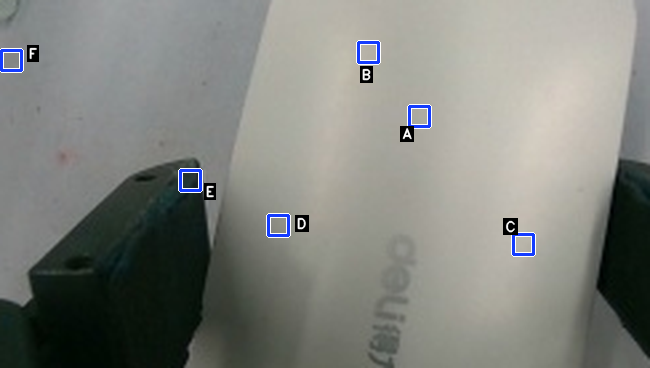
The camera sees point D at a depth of 3.6 inches.
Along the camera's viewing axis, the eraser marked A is 3.5 inches out.
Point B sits 3.6 inches from the camera.
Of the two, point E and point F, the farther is point F.
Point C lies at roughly 3.4 inches from the camera.
